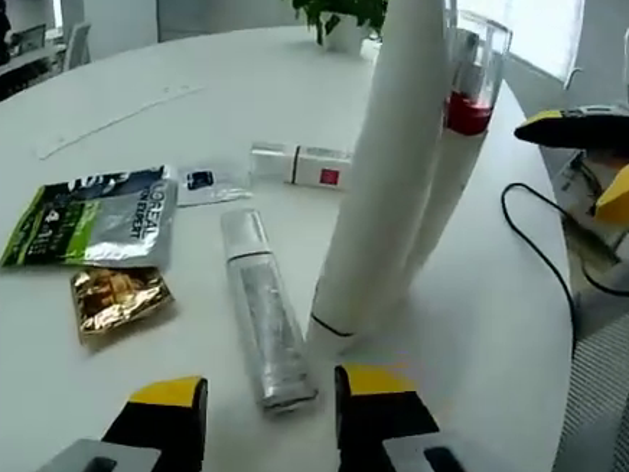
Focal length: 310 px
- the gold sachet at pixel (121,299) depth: 6 inches
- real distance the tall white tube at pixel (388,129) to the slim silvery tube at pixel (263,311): 4 inches
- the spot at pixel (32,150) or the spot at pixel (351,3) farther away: The spot at pixel (351,3)
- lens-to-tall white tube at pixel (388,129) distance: 3 inches
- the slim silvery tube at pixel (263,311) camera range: 6 inches
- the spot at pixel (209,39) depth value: 33 inches
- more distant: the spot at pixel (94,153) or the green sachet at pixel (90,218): The spot at pixel (94,153)
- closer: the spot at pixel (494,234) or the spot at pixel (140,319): The spot at pixel (140,319)
